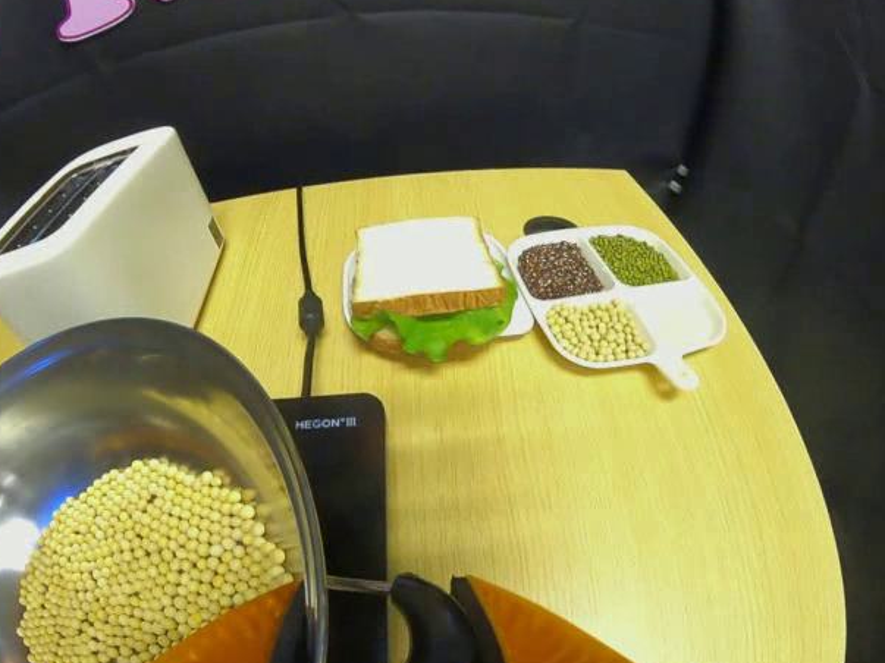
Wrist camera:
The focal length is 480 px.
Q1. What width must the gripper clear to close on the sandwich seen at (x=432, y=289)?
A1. roughly 10.6 cm

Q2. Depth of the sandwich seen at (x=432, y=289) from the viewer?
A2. roughly 29.7 cm

